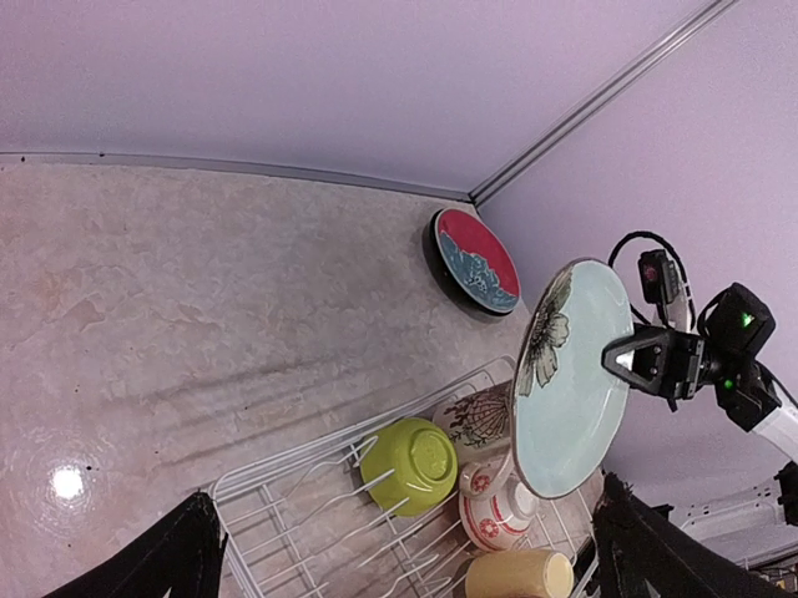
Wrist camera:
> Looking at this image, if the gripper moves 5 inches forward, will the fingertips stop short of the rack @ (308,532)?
Yes
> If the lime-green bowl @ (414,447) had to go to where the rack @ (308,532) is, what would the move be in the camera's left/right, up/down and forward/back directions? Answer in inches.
4.0 left; 3.0 down; 1.8 back
